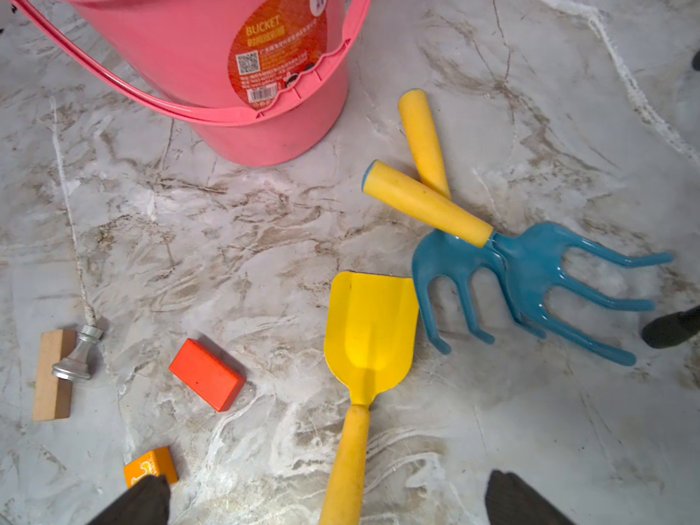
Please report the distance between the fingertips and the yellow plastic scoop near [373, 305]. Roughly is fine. Distance is 0.19 m.
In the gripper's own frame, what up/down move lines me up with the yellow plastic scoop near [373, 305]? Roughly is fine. Shift 0.04 m down.
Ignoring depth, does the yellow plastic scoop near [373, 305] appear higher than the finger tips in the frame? Yes.
